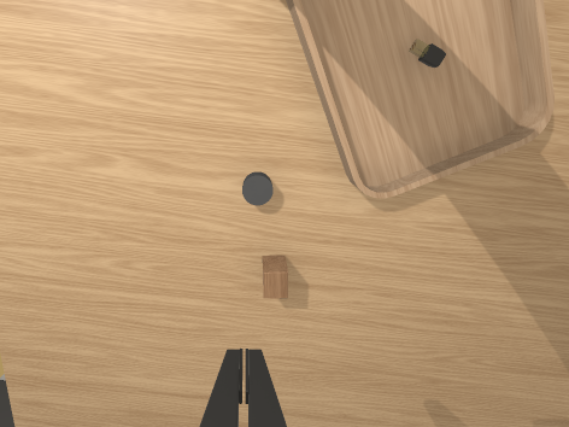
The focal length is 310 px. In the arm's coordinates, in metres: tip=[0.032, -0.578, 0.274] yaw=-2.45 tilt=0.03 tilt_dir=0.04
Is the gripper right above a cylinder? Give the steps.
Cylinder: at (257, 188)
Where the gripper would land: (251, 189)
Offset right in the image ≈ 0.007 m
Offset up in the image ≈ 0.002 m
Image right, in the arm's axes = (cos(yaw), sin(yaw)) = (cos(-2.45), sin(-2.45)) = (-0.770, -0.638)
Image up, in the arm's axes = (-sin(yaw), cos(yaw)) = (0.638, -0.770)
Move = offset right * image right + offset up * image up = 0.007 * (-0.770, -0.638) + 0.002 * (0.638, -0.770) = (-0.004, -0.006) m
Target = tip + move = (0.032, -0.578) + (-0.004, -0.006) = (0.028, -0.584) m
Distance to move = sqrt((-0.004)^2 + (-0.006)^2) = 0.007 m
Lined up (within 0.02 m)? 0.007 < 0.02, so yes
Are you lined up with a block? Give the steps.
Block: at (275, 276)
Where the gripper would land: (251, 189)
Offset right in the image ≈ 0.032 m
Offset up in the image ≈ -0.101 m
Image right, in the arm's axes = (cos(yaw), sin(yaw)) = (cos(-2.45), sin(-2.45)) = (-0.770, -0.638)
Image up, in the arm's axes = (-sin(yaw), cos(yaw)) = (0.638, -0.770)
Move = offset right * image right + offset up * image up = 0.032 * (-0.770, -0.638) + (-0.101) * (0.638, -0.770) = (-0.089, 0.057) m
Target = tip + move = (0.032, -0.578) + (-0.089, 0.057) = (-0.057, -0.521) m
Distance to move = sqrt((-0.089)^2 + 0.057^2) = 0.106 m
Lined up (within 0.02 m)? 0.106 >= 0.02, so no
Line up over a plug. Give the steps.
Plug: at (427, 53)
Where the gripper would land: (251, 189)
Offset right in the image ≈ 0.179 m
Offset up in the image ≈ 0.148 m
Image right, in the arm's axes = (cos(yaw), sin(yaw)) = (cos(-2.45), sin(-2.45)) = (-0.770, -0.638)
Image up, in the arm's axes = (-sin(yaw), cos(yaw)) = (0.638, -0.770)
Move = offset right * image right + offset up * image up = 0.179 * (-0.770, -0.638) + 0.148 * (0.638, -0.770) = (-0.043, -0.228) m
Target = tip + move = (0.032, -0.578) + (-0.043, -0.228) = (-0.011, -0.806) m
Distance to move = sqrt((-0.043)^2 + (-0.228)^2) = 0.232 m
Already lined up (within 0.02 m)? 0.232 >= 0.02, so no
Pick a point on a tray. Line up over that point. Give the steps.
Tray: at (417, 100)
Where the gripper would land: (251, 189)
Offset right in the image ≈ 0.184 m
Offset up in the image ≈ 0.102 m
Image right, in the arm's axes = (cos(yaw), sin(yaw)) = (cos(-2.45), sin(-2.45)) = (-0.770, -0.638)
Image up, in the arm's axes = (-sin(yaw), cos(yaw)) = (0.638, -0.770)
Move = offset right * image right + offset up * image up = 0.184 * (-0.770, -0.638) + 0.102 * (0.638, -0.770) = (-0.077, -0.196) m
Target = tip + move = (0.032, -0.578) + (-0.077, -0.196) = (-0.045, -0.774) m
Distance to move = sqrt((-0.077)^2 + (-0.196)^2) = 0.211 m
Already lined up (within 0.02 m)? 0.211 >= 0.02, so no
